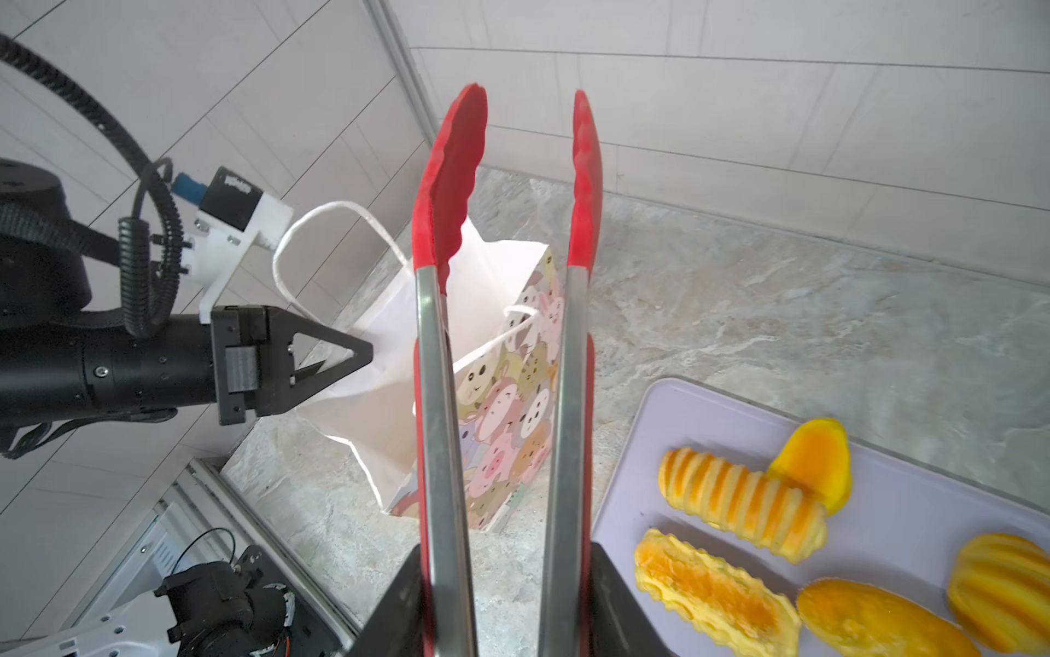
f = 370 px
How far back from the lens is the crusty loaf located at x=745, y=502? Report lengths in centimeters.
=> approximately 35.2 cm
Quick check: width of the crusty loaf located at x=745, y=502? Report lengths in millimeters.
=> approximately 60 mm
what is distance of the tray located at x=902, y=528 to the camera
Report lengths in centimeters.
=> approximately 36.2 cm
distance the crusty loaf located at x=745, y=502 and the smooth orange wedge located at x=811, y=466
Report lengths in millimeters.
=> approximately 84 mm
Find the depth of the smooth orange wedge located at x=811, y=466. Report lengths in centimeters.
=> approximately 36.9 cm
